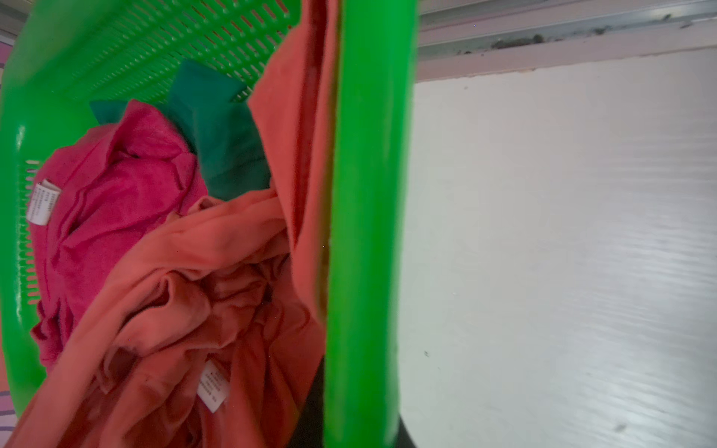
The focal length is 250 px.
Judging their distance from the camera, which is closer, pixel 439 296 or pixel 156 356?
pixel 156 356

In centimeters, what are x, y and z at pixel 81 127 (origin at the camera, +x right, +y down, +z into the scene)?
(-24.8, -8.6, 23.7)

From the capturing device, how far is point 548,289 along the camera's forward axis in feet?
0.444

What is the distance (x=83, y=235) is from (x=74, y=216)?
1.5 cm

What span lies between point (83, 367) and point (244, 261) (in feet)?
0.229

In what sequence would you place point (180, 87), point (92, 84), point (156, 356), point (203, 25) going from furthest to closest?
point (92, 84) → point (180, 87) → point (203, 25) → point (156, 356)

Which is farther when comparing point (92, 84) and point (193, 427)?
point (92, 84)

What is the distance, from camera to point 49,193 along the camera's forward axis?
16.8cm

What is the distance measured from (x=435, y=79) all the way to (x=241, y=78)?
123 millimetres

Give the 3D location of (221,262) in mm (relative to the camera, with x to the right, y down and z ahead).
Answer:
(-54, 16, 110)

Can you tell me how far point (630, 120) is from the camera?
11.9 centimetres

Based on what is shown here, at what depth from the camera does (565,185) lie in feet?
0.428

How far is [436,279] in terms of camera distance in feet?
0.524

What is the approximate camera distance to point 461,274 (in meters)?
0.154

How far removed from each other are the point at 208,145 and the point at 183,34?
0.194 feet

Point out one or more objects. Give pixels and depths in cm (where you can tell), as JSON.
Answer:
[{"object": "crumpled coral-orange t-shirt", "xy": [194, 271], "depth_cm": 11.0}, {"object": "green basket", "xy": [368, 194]}]

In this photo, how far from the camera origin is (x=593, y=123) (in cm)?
12.5

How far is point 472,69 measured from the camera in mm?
148
